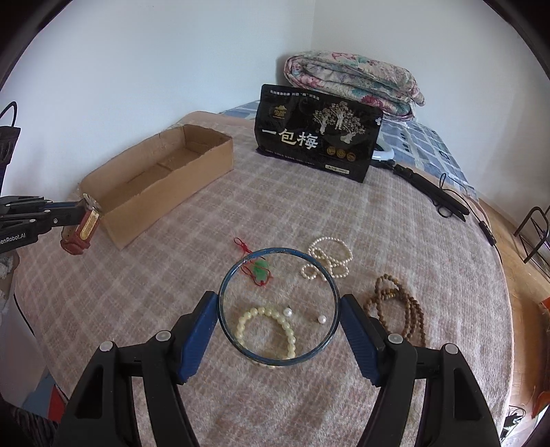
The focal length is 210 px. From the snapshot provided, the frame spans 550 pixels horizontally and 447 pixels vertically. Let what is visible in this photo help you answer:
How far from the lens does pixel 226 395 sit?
0.148 meters

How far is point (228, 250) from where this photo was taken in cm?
25.2

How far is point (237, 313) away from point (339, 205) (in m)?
0.226

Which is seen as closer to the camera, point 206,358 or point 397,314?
point 206,358

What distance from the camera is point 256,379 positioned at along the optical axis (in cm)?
16.1

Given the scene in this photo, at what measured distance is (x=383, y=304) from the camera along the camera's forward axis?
8.42 inches

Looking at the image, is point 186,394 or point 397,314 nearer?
point 186,394

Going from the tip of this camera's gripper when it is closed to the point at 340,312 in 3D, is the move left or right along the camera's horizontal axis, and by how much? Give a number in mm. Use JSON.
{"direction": "right", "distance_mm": 35}

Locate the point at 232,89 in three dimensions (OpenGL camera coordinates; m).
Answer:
(-0.186, 0.623, -0.708)

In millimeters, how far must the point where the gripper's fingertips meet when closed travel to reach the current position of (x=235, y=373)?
101

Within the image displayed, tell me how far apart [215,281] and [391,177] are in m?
0.417

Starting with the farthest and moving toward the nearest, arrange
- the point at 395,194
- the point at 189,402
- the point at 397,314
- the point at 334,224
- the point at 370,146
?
the point at 395,194 → the point at 370,146 → the point at 334,224 → the point at 397,314 → the point at 189,402

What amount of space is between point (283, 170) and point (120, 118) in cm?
45.9

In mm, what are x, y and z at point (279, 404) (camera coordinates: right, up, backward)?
(2, -147, -146)

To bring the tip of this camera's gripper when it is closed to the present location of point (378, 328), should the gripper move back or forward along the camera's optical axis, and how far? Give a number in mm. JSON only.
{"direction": "back", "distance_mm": 46}

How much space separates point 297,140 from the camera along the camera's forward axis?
37.5 cm

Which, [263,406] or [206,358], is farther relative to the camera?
[206,358]

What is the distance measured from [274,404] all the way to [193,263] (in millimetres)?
178

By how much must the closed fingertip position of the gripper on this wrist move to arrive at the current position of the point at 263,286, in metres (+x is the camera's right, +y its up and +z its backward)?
(-0.015, -0.015, -0.096)

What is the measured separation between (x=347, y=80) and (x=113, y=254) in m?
1.180

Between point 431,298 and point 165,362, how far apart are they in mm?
296

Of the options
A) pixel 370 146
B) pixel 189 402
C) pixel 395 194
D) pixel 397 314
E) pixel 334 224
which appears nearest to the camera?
pixel 189 402

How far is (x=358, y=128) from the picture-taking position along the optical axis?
32.5 cm

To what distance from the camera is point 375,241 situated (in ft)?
0.911

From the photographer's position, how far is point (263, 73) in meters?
0.818

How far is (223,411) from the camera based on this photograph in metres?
0.137

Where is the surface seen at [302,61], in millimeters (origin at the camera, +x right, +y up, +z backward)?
(131, 922, -804)
